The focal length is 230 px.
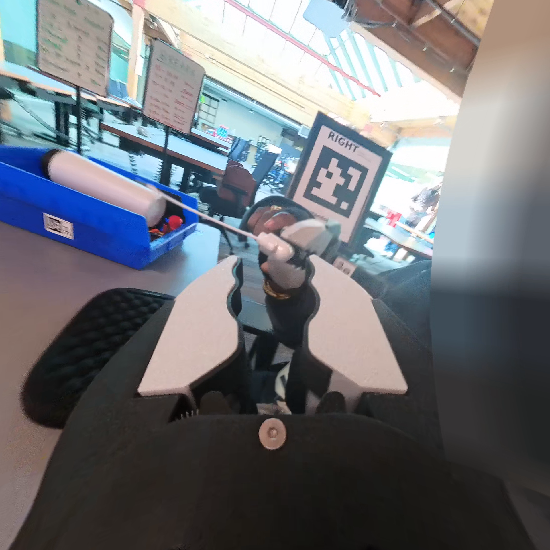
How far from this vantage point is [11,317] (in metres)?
0.250

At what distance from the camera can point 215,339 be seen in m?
0.076

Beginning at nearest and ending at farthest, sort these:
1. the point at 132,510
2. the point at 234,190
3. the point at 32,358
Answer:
the point at 132,510
the point at 32,358
the point at 234,190

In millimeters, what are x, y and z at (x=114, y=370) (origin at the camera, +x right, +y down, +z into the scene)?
(-46, 28, 67)

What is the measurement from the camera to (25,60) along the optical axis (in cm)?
431.8

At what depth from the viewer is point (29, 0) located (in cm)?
406.1

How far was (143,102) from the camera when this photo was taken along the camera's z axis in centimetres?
116.7

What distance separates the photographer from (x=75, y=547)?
0.119 feet

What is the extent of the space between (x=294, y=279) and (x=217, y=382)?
0.508 feet

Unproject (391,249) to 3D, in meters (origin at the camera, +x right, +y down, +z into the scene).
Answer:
(1.640, -0.356, 3.242)

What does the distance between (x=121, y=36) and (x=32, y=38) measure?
1.505 meters

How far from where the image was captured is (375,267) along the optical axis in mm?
2421

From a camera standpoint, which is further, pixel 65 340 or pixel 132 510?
pixel 65 340

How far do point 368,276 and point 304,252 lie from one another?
0.403 ft

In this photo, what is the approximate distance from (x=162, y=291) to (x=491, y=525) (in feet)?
1.318

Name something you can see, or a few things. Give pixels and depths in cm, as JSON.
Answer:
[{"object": "glossy blue plastic bin", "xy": [98, 220], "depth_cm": 35.4}, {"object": "smooth white cylinder", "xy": [104, 184], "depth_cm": 43.0}, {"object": "grey bench", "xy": [89, 280], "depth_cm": 33.8}]

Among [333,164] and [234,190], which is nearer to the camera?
[333,164]

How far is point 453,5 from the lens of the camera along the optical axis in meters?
2.680
